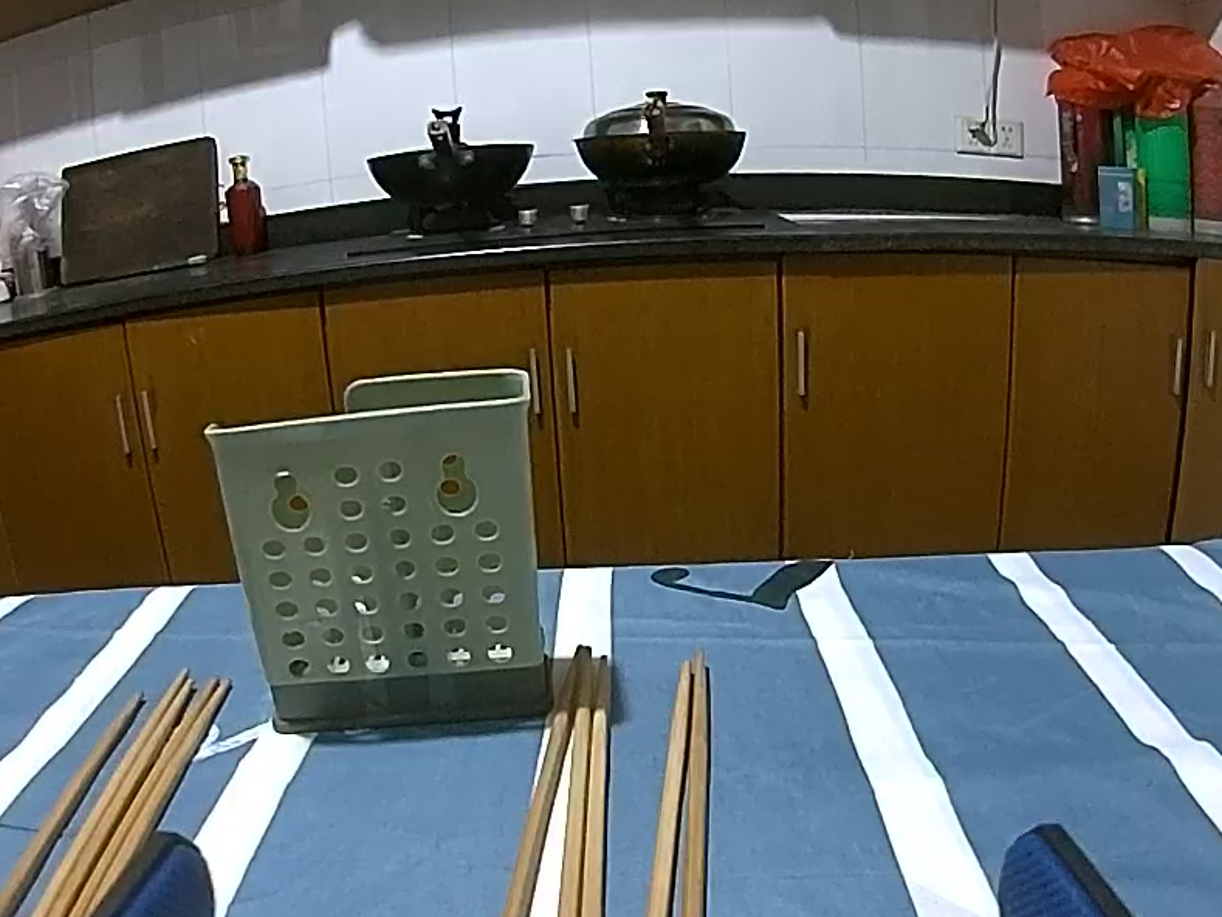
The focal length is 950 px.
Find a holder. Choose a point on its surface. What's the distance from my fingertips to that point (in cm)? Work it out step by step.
Where the fingertips would meet: pixel (618, 840), depth ≈ 12.9 cm
Holder: pixel (386, 576), depth ≈ 38.5 cm
Ahead = object depth − fingertip depth = 38.5 − 12.9 = 25.6 cm
Right of the fingertips ≈ -9.3 cm
Down from the fingertips ≈ -3.7 cm
Total distance = √(ahead² + right² + down²) = √(25.6² + (-9.3)² + (-3.7)²) = 27.5 cm
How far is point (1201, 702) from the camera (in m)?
0.384
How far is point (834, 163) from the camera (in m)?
1.889
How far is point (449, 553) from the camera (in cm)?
38.4
